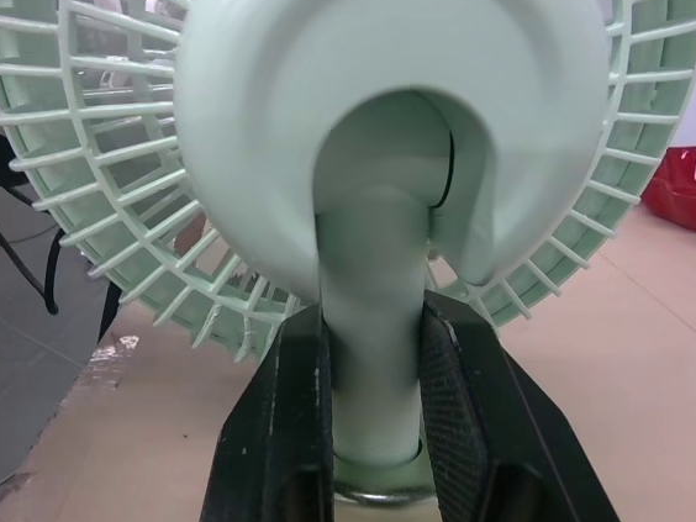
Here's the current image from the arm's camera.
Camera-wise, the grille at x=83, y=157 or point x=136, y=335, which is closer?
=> It's the grille at x=83, y=157.
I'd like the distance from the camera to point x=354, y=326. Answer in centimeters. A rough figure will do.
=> Somewhere near 8 centimeters.
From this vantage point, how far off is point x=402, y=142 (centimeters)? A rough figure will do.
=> That's 7 centimeters.
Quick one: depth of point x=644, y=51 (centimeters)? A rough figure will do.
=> The depth is 10 centimeters.
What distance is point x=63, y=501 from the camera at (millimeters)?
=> About 196 millimeters from the camera.
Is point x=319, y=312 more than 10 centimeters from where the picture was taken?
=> no
